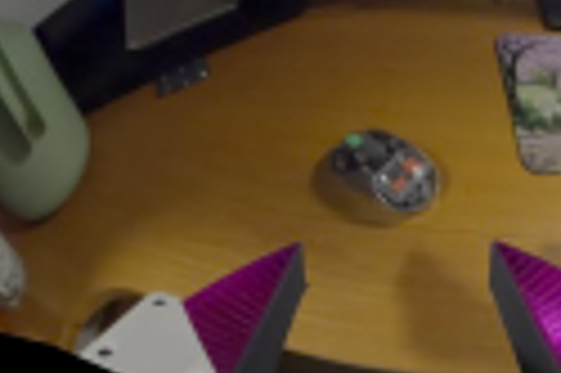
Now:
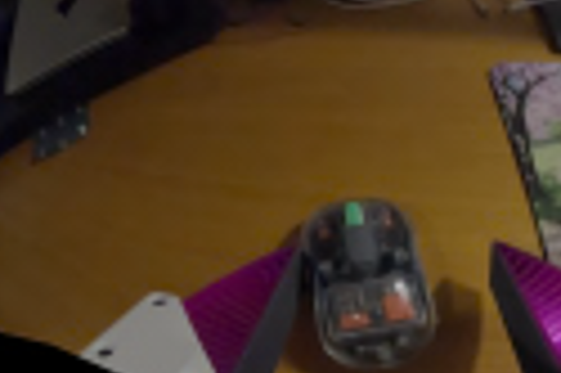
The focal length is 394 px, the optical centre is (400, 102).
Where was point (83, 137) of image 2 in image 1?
[203, 79]
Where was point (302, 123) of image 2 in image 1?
[369, 67]
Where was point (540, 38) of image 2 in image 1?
[538, 18]
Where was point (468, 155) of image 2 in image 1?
[475, 88]
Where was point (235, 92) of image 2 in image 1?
[322, 48]
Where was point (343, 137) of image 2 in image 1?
[395, 75]
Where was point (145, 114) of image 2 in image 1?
[255, 62]
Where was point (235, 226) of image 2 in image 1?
[325, 124]
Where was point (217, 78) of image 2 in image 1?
[308, 40]
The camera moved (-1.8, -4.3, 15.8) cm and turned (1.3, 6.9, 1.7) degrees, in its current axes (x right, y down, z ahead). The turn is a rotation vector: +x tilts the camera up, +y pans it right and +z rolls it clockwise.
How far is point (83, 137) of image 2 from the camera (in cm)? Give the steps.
Match in image 1: (203, 79)
Lens distortion: too large to triangulate
Depth ~ 26.1 cm
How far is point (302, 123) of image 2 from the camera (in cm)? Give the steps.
Match in image 1: (369, 67)
Lens distortion: small
With the camera's turn undone = (369, 67) rotated by (-1.3, -6.9, -1.7) degrees = (320, 77)
Disparity in y = 77 - 123 = -46 px
Pixels from centre = 77 - 102 = -25 px
Depth = (focal length * move down - pixels from centre * move ahead) / disparity = (394 * (-4.3) - (-25) * 15.8) / (-46) = (-1694.2 - (-395)) / (-46) = -1299.2 / (-46) = 28.2 cm
